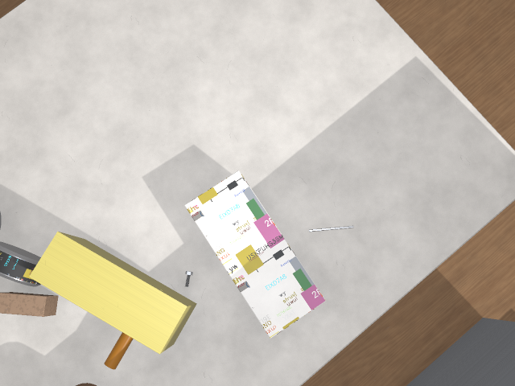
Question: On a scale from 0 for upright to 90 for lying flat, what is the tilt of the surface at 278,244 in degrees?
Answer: 90°.

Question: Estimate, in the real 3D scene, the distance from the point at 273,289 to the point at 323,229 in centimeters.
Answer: 13.6 centimetres.

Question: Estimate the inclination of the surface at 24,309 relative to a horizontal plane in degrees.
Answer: 0°.

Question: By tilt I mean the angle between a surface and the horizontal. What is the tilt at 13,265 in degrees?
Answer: 20°.

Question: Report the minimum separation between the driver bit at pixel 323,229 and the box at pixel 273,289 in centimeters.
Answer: 4.2 centimetres.

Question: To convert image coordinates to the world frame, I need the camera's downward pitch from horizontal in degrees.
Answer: 80°.

